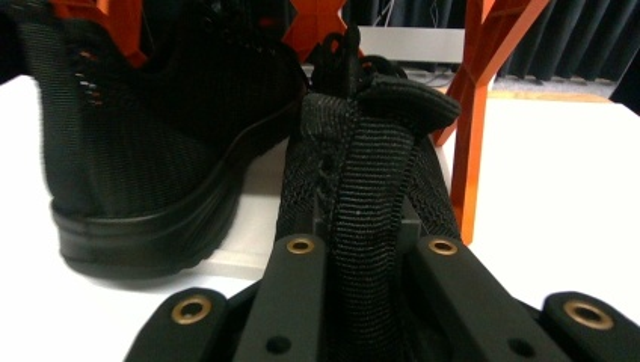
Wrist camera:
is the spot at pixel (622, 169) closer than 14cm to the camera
no

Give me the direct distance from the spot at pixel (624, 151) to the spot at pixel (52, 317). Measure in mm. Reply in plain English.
The distance separating the spot at pixel (624, 151) and the spot at pixel (52, 317) is roughly 440mm.

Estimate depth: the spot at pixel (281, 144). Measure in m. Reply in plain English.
From the lens, the spot at pixel (281, 144) is about 0.281m away.

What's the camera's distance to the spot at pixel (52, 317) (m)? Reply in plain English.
In this image, the depth of the spot at pixel (52, 317) is roughly 0.167m.

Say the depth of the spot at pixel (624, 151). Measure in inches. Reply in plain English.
In camera coordinates, the spot at pixel (624, 151) has a depth of 11.5in.

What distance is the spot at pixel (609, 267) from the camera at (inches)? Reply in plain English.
The spot at pixel (609, 267) has a depth from the camera of 7.6in.

